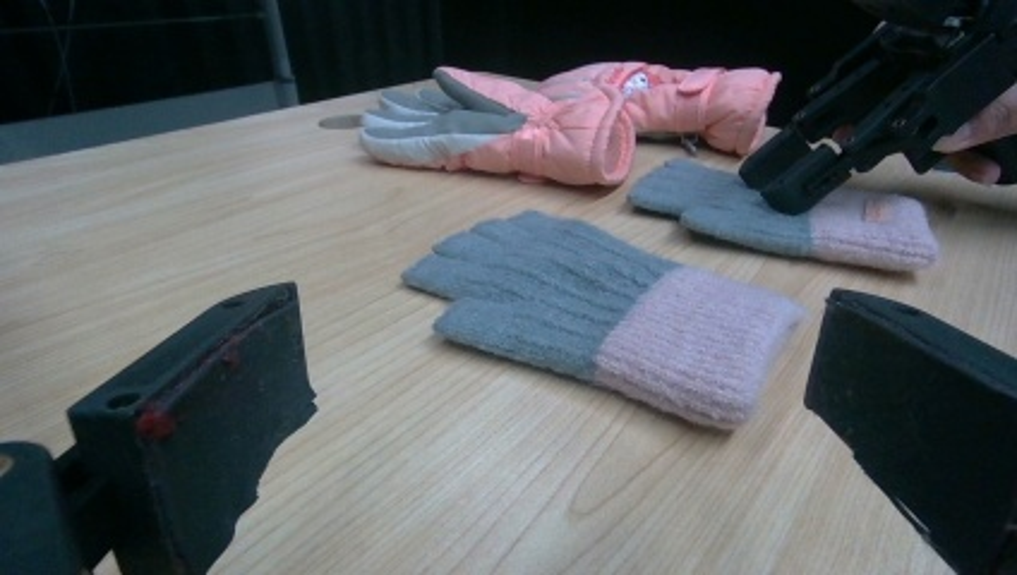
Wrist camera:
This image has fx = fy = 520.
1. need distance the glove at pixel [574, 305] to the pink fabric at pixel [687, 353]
Approximately 0.052 m.
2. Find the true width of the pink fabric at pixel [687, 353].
Close to 0.051 m.
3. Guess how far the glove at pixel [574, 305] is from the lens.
0.211 m.
